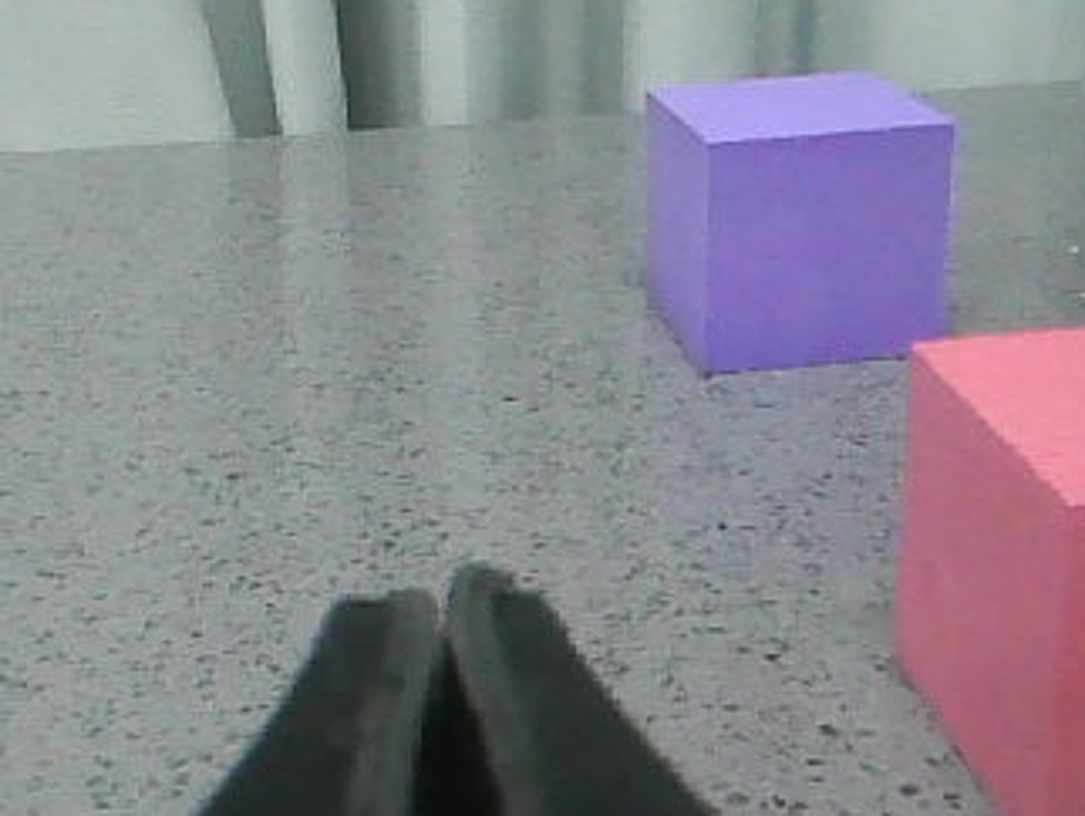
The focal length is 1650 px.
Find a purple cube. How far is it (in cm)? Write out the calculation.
Location: (793, 190)
Endpoints: (651, 232), (947, 210)
Size in pixels = √((947 − 651)² + (232 − 210)²) = 297 px
Real size ≈ 7.7 cm
Distance from the camera = focal length × real size ÷ size in pixels = 1650 × 7.7 ÷ 297 = 42.8 cm
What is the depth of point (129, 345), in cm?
45.0
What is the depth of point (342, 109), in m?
0.667
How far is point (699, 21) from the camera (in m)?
0.658
